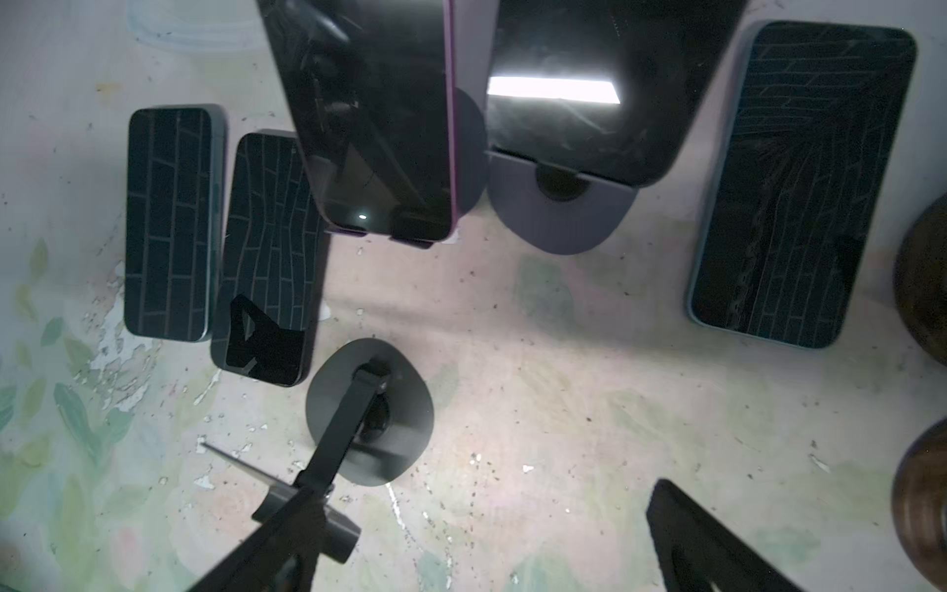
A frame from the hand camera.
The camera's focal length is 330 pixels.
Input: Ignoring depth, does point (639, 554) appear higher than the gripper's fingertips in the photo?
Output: No.
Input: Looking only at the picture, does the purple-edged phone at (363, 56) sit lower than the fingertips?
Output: No.
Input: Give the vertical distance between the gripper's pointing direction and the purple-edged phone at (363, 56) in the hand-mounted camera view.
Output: Up by 11.0cm.
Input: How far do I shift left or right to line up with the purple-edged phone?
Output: Left by 4.2cm.
